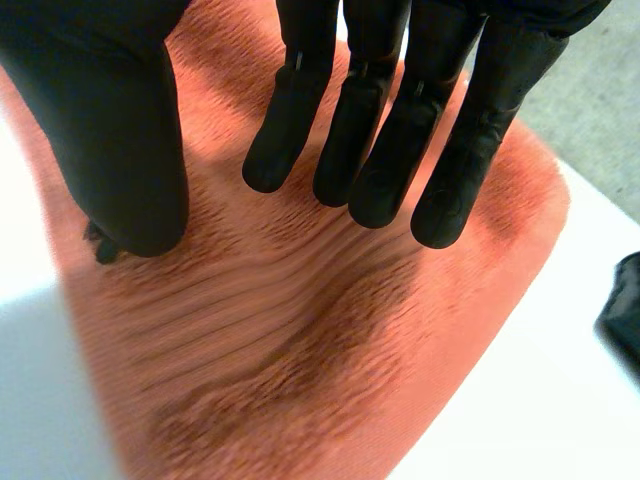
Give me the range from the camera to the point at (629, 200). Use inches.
20.6

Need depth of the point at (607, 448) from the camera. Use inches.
6.4

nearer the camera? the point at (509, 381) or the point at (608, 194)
point at (509, 381)

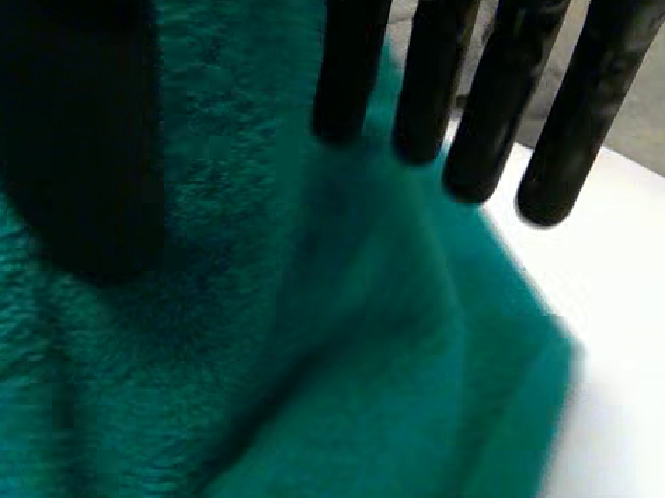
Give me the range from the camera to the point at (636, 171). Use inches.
20.4

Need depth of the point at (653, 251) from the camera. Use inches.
13.1

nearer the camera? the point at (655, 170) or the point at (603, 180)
point at (603, 180)

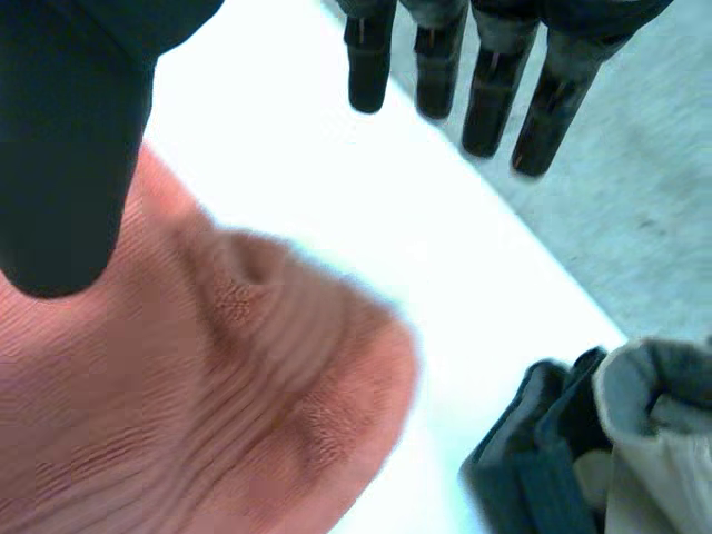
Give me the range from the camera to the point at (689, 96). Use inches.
17.8

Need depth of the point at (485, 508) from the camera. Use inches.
9.6

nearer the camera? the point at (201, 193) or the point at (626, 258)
point at (201, 193)

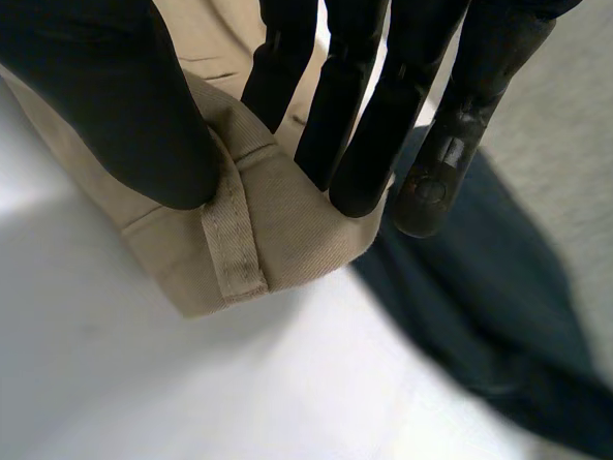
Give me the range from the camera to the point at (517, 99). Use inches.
22.6

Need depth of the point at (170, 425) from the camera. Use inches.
5.7

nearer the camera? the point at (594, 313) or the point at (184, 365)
point at (184, 365)

